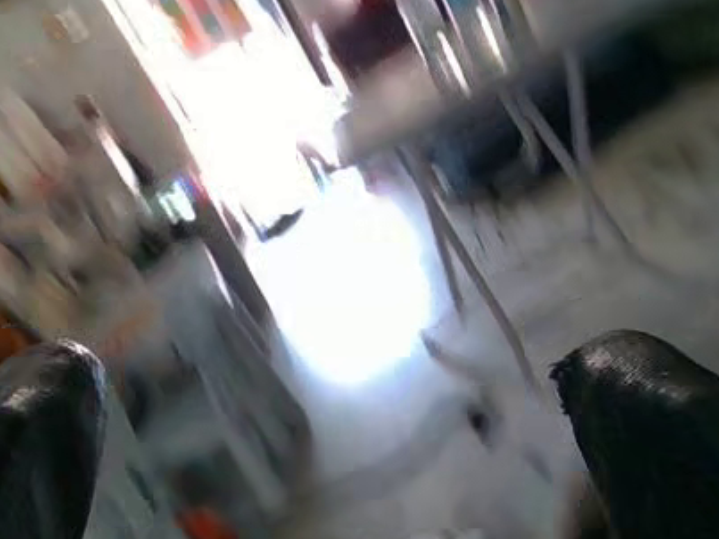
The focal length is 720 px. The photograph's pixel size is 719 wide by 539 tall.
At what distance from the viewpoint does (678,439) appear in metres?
0.08

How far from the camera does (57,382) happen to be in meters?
0.08

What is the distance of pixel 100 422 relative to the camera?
3.46 inches

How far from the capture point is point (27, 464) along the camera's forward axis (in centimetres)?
6.8

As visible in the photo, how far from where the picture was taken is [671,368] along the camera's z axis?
0.278 ft

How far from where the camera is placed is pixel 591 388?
0.09 metres

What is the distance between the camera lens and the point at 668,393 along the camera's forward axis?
0.262 feet

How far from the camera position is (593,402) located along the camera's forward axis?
91 millimetres

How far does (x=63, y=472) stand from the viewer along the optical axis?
0.07 metres
